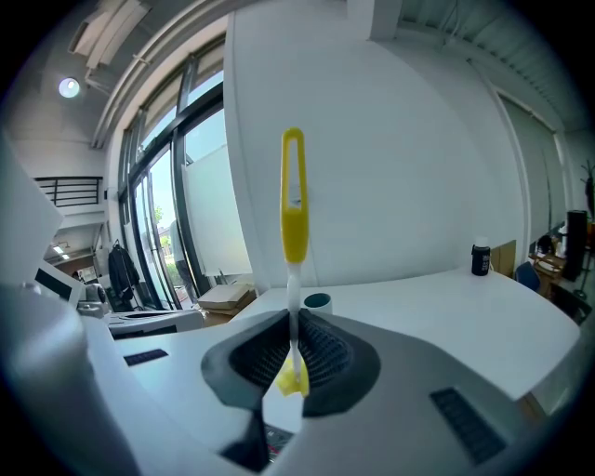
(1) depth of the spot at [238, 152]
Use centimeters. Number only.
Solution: 69.6
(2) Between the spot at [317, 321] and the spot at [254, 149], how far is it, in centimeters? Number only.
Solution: 86.4
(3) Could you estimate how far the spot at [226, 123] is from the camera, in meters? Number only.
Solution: 0.679
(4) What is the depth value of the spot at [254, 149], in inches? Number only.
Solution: 27.1
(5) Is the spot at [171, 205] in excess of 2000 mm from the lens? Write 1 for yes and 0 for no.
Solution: 0
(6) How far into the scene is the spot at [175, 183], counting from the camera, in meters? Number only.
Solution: 1.142
